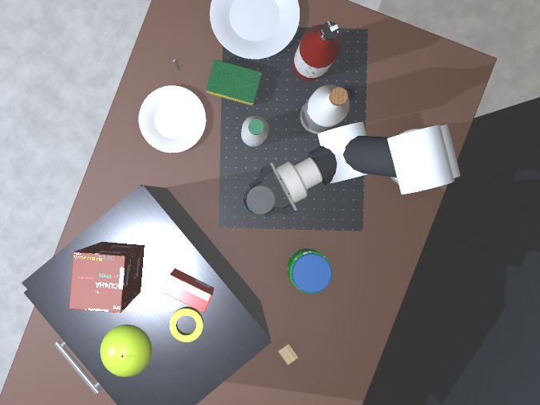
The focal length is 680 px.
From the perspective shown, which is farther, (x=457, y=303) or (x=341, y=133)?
(x=457, y=303)

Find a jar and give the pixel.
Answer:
(309, 271)

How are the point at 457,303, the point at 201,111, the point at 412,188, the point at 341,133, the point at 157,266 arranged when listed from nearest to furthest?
the point at 157,266 < the point at 412,188 < the point at 341,133 < the point at 201,111 < the point at 457,303

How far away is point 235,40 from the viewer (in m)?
1.461

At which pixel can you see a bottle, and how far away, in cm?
(325, 108), 125.3 cm

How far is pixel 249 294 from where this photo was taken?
4.407 ft

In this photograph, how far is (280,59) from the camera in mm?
1476

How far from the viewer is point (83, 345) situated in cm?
106.8

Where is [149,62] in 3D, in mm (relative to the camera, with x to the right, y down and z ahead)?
(-260, -304, 1461)

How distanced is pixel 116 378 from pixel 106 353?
86 mm

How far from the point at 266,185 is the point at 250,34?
32.7 centimetres

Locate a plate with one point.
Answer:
[172,119]

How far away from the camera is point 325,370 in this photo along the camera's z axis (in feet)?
4.885

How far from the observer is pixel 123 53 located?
91.95 inches

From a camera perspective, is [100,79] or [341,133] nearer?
[341,133]

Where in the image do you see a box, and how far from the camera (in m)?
[106,276], 0.876 m

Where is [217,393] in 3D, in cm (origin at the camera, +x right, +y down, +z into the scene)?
(-11.5, 41.6, 147.6)

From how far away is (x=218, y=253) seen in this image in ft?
4.640

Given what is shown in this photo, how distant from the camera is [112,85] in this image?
7.659 ft

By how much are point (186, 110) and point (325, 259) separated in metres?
0.438

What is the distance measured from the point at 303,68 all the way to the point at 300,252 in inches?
14.93
